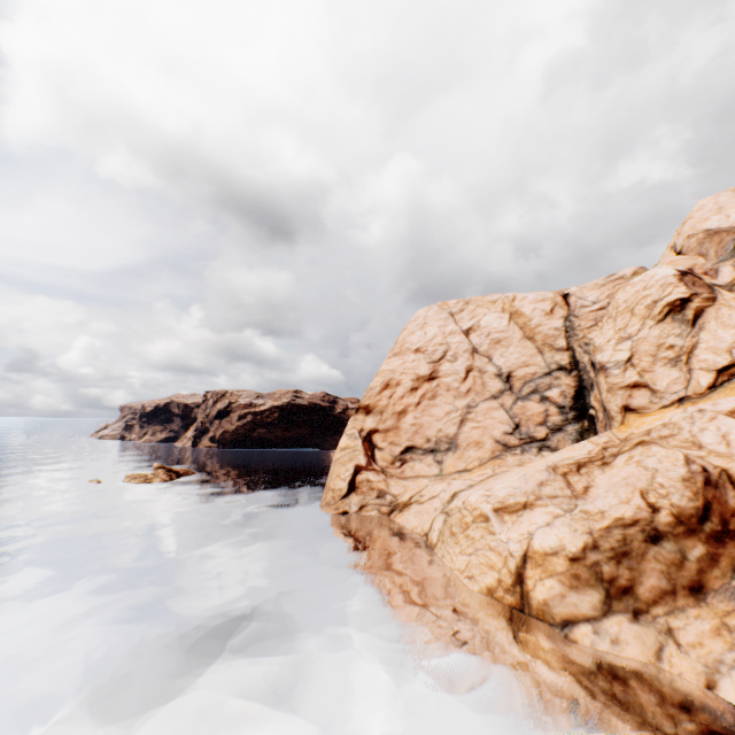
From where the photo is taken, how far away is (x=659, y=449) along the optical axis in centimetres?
2123

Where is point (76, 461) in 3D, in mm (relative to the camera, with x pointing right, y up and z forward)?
(-54116, -17398, 68312)

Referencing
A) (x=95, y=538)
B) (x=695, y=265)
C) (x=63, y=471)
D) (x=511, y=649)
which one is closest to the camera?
(x=511, y=649)

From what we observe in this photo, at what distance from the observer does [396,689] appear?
13383 millimetres

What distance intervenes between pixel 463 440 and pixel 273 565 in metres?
26.3

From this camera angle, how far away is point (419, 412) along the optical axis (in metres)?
47.5

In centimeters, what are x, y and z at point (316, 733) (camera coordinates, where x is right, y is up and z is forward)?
(-160, -1148, 1153)

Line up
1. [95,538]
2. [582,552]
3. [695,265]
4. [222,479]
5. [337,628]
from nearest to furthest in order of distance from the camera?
1. [337,628]
2. [582,552]
3. [95,538]
4. [695,265]
5. [222,479]

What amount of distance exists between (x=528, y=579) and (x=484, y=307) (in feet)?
133

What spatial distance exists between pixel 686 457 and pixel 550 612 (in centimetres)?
1111

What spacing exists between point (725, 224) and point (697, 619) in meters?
49.0

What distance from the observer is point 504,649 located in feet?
51.9

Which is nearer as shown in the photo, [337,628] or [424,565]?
[337,628]

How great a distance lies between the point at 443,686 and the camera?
13617 mm

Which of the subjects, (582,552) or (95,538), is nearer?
(582,552)

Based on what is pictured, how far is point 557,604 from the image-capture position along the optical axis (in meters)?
17.8

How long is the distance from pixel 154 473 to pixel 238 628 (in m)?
43.4

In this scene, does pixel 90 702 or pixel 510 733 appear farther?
pixel 90 702

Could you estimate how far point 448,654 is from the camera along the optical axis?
15438mm

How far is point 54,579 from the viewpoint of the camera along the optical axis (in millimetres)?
21453

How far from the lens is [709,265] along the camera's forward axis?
40562 millimetres

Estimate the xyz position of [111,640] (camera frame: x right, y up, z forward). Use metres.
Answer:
(-11.08, -11.83, 15.94)

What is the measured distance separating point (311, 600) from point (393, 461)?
1044 inches
